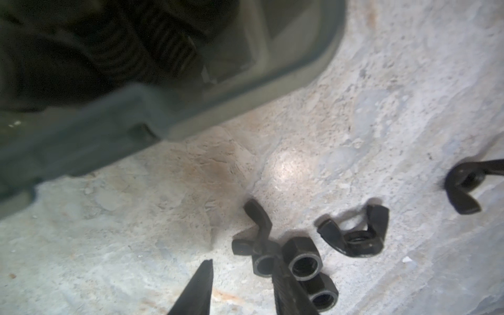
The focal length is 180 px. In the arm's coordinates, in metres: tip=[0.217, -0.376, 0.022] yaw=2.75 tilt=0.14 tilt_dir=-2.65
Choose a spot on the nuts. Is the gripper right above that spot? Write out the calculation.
Nuts: at (304, 262)
Going straight down, the gripper lands at: (243, 251)
Error right in the image ≈ 0.036 m
Error up in the image ≈ -0.008 m
Image right, in the arm's axes = (cos(yaw), sin(yaw)) = (cos(2.75), sin(2.75)) = (-0.924, 0.382)
Image up, in the arm's axes = (-sin(yaw), cos(yaw)) = (-0.382, -0.924)
Move = error right × image right + error up × image up = 0.036 × (-0.924, 0.382) + (-0.008) × (-0.382, -0.924) = (-0.030, 0.021) m
Goal = tip + move = (0.217, -0.376) + (-0.030, 0.021) = (0.187, -0.355) m
Length of the move = √((-0.030)² + 0.021²) = 0.037 m
Lined up (within 0.02 m)? 0.037 ≥ 0.02, so no
